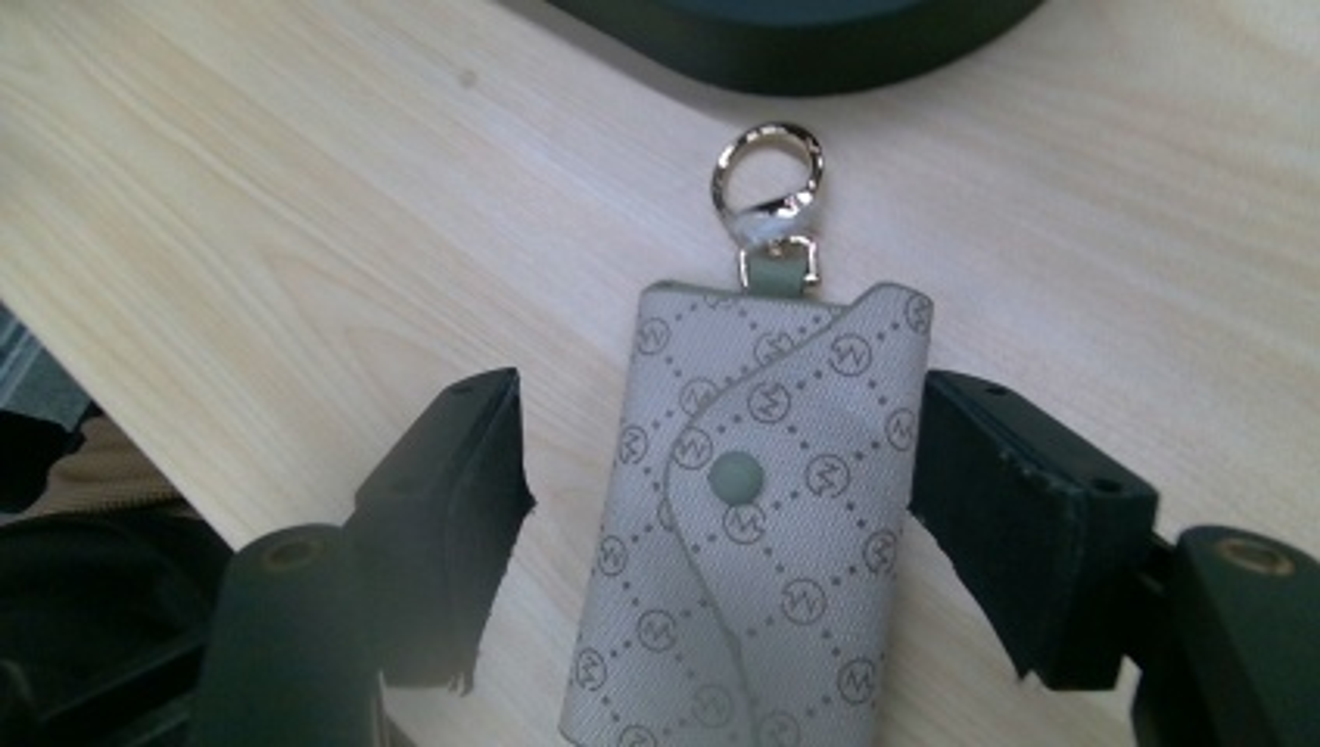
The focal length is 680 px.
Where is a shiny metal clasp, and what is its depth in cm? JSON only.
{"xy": [773, 225], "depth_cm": 15.9}
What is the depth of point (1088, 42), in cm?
15.7
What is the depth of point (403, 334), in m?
0.192
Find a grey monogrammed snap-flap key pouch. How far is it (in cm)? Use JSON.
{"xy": [730, 639], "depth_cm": 13.0}
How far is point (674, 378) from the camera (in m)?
0.146
